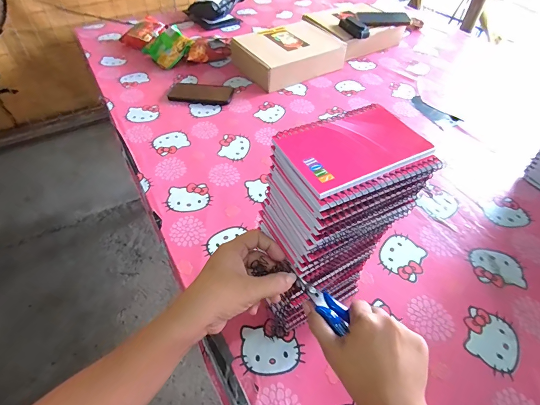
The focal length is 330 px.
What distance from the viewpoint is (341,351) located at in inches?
11.76

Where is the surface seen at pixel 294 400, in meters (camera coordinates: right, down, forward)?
(0.031, 0.250, 0.413)

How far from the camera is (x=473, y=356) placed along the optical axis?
0.456 metres

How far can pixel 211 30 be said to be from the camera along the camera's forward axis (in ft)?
3.756

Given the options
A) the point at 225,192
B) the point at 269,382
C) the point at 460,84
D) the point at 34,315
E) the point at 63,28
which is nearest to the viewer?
the point at 269,382

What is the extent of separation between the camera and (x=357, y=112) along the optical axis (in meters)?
0.333

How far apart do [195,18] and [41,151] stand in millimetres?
832

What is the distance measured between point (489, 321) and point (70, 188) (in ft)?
5.408

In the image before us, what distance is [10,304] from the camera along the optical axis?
1.418 m

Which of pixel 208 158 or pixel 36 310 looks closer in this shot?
pixel 208 158

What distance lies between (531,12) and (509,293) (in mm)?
1652

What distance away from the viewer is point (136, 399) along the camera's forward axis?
0.294 m

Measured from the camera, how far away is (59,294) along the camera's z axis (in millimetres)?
1430

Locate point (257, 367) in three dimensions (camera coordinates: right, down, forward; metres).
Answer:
(-0.017, 0.220, 0.438)

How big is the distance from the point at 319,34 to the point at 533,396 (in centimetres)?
95.1

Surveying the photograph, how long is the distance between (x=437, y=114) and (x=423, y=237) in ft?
1.328

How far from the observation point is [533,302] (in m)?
0.498

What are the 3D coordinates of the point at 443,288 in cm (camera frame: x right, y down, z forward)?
(27.7, 13.7, 52.3)

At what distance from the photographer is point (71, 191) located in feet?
5.062

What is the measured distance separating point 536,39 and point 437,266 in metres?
1.613

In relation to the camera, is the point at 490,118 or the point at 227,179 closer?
the point at 227,179

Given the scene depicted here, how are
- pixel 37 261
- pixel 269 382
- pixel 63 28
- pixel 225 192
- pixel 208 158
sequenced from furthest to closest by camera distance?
pixel 37 261 → pixel 63 28 → pixel 208 158 → pixel 225 192 → pixel 269 382

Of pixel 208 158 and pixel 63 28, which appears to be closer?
pixel 208 158
